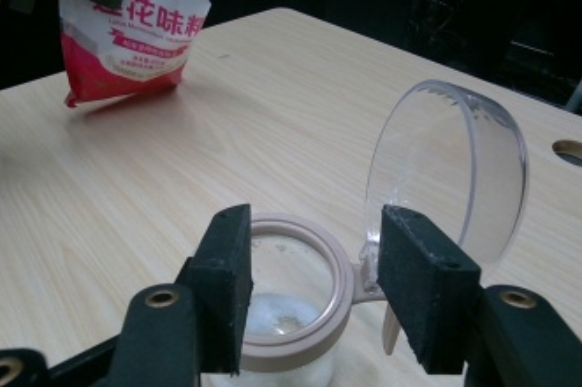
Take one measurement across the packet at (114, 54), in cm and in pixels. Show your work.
Physical span ≈ 12.1 cm
Edge pixels: (64, 54), (187, 54)
Span in pixels = 187 - 64 = 123 px
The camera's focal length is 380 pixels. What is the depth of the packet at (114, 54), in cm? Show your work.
Depth = focal length * physical span / span in pixels = 380 * 12.1 / 123 = 37.4 cm
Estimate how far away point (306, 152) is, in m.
0.396
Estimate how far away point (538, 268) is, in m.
0.296
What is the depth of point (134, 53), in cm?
38.8
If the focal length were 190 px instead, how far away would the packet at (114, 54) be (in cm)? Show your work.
Depth = focal length * physical span / span in pixels = 190 * 12.1 / 123 = 18.7 cm
